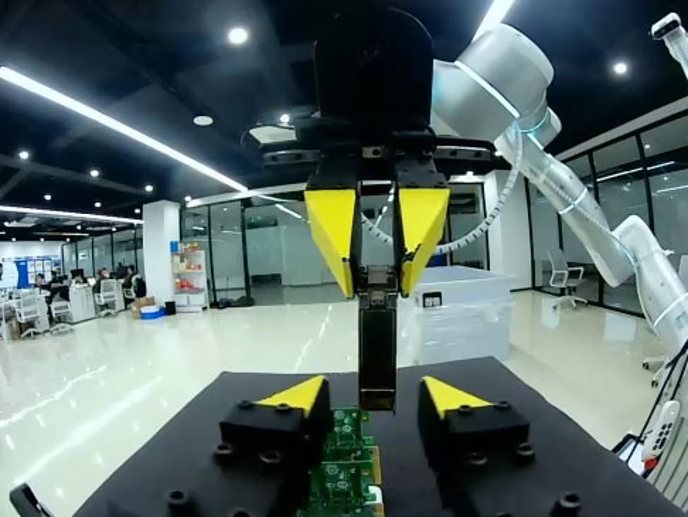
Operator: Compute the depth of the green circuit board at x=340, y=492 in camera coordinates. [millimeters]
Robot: 158 mm
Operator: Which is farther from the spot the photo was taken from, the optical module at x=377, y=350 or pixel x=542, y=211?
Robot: Pixel x=542, y=211
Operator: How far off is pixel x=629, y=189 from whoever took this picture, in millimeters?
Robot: 2738 mm
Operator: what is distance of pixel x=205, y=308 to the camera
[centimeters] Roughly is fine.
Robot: 556 cm
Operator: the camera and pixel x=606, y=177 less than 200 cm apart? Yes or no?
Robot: No
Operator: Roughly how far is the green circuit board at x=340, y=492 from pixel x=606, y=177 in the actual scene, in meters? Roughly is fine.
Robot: 5.16 m
